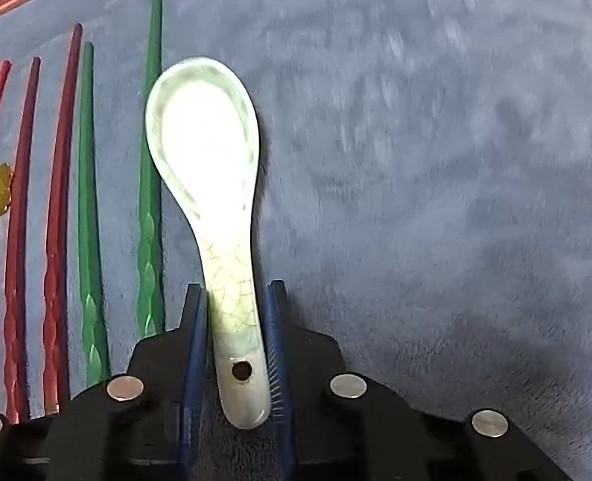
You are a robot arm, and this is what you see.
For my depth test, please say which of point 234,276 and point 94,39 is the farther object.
Point 94,39.

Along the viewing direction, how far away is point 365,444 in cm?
Approx. 6.9 cm.

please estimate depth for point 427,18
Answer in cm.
Approx. 16.7 cm.

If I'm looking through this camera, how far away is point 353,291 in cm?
Approx. 13.2 cm.

